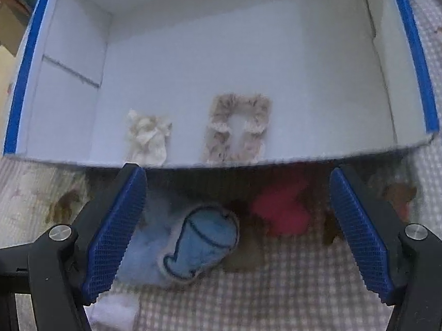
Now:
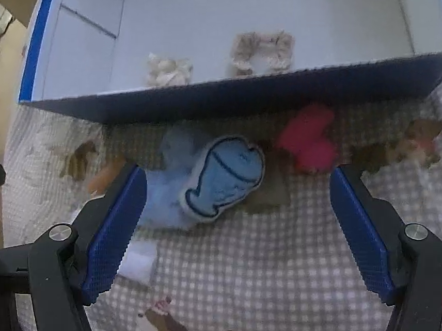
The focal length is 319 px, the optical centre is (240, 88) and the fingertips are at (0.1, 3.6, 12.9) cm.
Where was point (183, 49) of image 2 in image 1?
[163, 104]
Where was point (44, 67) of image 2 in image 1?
[27, 121]
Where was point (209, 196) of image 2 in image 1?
[185, 262]
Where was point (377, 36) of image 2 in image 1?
[355, 99]
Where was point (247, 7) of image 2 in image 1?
[226, 65]
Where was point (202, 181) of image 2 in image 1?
[178, 247]
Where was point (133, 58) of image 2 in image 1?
[115, 111]
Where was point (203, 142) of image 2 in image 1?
[180, 205]
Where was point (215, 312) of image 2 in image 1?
out of view
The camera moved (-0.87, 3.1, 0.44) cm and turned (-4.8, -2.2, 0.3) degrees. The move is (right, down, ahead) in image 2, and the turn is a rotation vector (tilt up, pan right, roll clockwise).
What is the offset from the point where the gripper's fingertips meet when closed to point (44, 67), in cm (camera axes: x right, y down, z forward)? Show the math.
Same point in image 1: (27, 121)
Lens distortion: too large to triangulate
Depth by eye: about 26.7 cm
Right of the camera: about -19.1 cm
Down from the camera: about -2.0 cm
From the fingertips = (right, down, depth) - fingertips = (-19.1, -2.0, 26.7) - (0.1, 3.6, 12.9) = (-19.2, -5.6, 13.8) cm
Between the fingers? no
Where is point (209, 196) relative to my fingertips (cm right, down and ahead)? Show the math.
Same point in image 1: (185, 262)
Lens distortion: too large to triangulate
Depth by eye: about 19.2 cm
Right of the camera: about -2.0 cm
Down from the camera: about 6.9 cm
From the fingertips = (right, down, depth) - fingertips = (-2.0, 6.9, 19.2) - (0.1, 3.6, 12.9) = (-2.1, 3.3, 6.3) cm
Between the fingers? no
